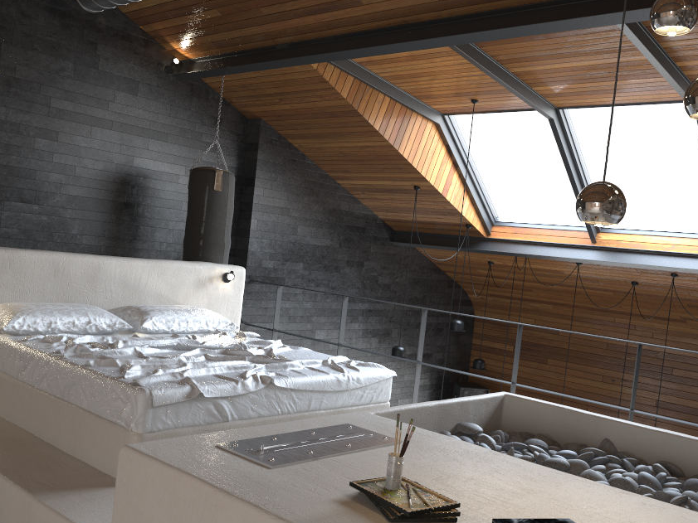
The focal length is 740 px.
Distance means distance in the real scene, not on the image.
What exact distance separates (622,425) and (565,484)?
4.73 ft

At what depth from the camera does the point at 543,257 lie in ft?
26.9

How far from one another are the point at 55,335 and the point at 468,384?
748 cm

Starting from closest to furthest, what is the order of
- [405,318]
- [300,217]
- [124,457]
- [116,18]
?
[124,457] < [116,18] < [300,217] < [405,318]

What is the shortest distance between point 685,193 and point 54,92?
581 cm

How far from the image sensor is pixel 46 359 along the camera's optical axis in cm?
378

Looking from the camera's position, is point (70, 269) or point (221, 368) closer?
point (221, 368)

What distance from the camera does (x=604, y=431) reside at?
396 cm

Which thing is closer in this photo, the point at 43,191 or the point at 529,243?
the point at 43,191

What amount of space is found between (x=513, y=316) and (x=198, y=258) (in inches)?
224

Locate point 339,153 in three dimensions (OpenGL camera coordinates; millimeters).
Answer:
(-99, 1162, -7970)

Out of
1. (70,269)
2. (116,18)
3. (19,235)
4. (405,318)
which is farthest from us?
(405,318)

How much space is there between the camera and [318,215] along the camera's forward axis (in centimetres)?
859

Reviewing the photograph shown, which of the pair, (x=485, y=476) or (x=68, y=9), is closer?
(x=485, y=476)

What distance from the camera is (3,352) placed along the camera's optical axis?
13.5 ft

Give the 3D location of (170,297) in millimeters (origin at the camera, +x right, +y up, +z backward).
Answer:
(-1357, -272, -5581)

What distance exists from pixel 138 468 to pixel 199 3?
15.3ft

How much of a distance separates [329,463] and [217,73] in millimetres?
5027

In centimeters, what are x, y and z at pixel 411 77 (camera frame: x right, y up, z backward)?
(58, 171, -688)

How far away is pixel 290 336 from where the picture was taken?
8414 millimetres

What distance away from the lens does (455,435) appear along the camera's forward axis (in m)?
3.96

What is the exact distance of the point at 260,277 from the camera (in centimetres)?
800

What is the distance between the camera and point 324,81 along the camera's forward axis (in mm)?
6594
